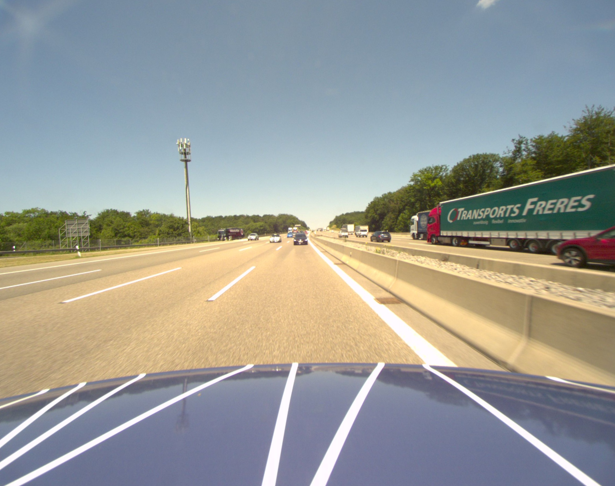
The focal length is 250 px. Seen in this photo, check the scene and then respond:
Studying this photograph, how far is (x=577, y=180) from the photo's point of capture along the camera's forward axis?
12556mm

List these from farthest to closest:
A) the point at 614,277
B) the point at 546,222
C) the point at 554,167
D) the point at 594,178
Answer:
the point at 554,167 → the point at 546,222 → the point at 594,178 → the point at 614,277

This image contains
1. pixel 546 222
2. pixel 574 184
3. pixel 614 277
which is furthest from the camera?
pixel 546 222

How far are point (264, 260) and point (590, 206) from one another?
1616 centimetres

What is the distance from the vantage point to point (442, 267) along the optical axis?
7483mm

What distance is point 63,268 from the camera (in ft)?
43.1

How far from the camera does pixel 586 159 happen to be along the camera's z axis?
5998 centimetres

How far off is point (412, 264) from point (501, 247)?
1633 cm

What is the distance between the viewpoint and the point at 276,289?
7.59 m

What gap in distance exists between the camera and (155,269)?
481 inches

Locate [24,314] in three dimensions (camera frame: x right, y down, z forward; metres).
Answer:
(-6.38, 1.60, 5.43)

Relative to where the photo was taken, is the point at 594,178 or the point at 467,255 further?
the point at 467,255

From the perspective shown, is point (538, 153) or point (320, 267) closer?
point (320, 267)

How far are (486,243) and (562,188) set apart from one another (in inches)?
281

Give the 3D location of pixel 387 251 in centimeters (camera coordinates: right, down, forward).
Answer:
(323, 36, 1071)

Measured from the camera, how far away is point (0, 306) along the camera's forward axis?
610 cm

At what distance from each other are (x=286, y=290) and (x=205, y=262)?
9.21 meters

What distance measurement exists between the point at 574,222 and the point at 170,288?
17.9 m

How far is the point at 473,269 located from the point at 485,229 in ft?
49.5

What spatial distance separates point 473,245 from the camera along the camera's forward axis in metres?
20.5

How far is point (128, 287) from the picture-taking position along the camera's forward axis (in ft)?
26.8

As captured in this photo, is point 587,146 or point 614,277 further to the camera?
point 587,146

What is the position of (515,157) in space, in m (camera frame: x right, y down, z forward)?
(58.90, -24.56, 75.14)
